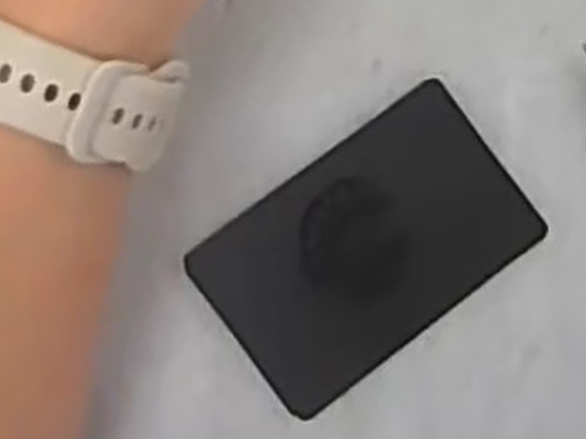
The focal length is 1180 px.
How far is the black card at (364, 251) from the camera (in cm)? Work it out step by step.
Edge pixels: (236, 342), (493, 153)
Actual size: about 8.7 cm
Size in the image = sqrt((493 - 236)^2 + (342 - 153)^2) = 319 px
Depth = focal length * actual size / size in the image = 1180 * 8.7 / 319 = 32.2 cm
